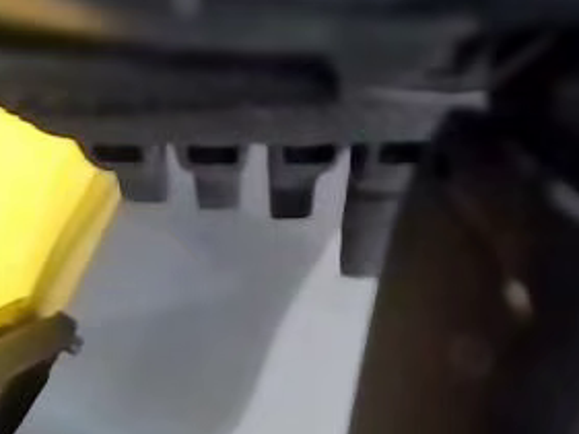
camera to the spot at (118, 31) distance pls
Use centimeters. About 6.2 centimeters from the camera.
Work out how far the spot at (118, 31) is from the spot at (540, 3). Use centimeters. It's about 3.9 centimeters.
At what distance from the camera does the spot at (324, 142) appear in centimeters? Looks like 8.6 centimeters.
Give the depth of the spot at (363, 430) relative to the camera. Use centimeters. Roughly 6.7 centimeters from the viewpoint.
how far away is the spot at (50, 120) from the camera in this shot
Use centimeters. I'd estimate 8.0 centimeters.
